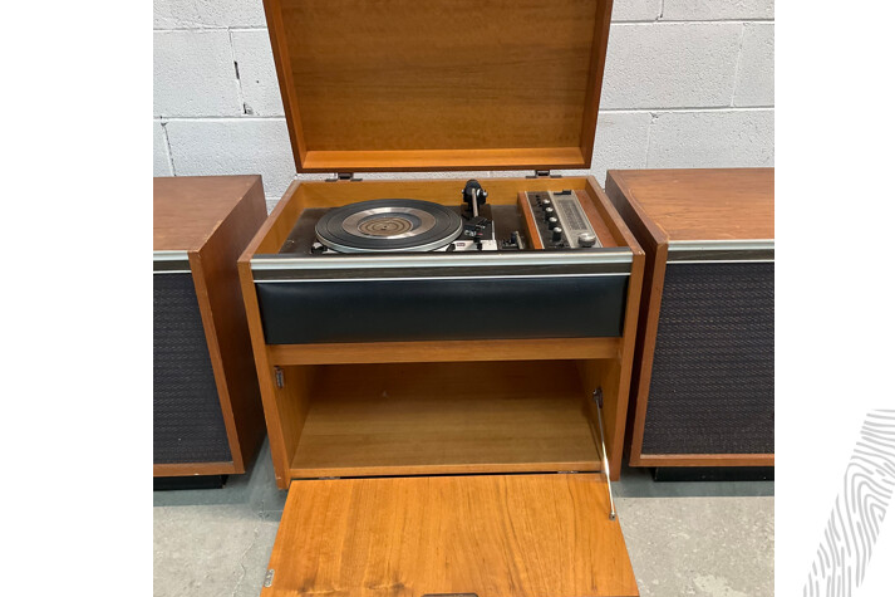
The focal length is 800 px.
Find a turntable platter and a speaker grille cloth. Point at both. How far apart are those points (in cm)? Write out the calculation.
Turntable platter: at (389, 226), depth ≈ 154.9 cm
Speaker grille cloth: at (713, 362), depth ≈ 147.5 cm
Difference in the image plane ≈ 65.5 cm
Depth difference = 154.9 - 147.5 = 7.4 cm
Distance = sqrt(difference in the image plane^2 + depth difference^2) = sqrt(65.5^2 + 7.4^2) = 65.9 cm
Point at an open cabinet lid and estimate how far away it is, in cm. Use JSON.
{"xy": [447, 546], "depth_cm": 139.2}
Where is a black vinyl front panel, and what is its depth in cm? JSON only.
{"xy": [441, 308], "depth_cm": 135.8}
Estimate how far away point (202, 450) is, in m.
1.562
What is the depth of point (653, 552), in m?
1.478
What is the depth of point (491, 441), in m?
1.650
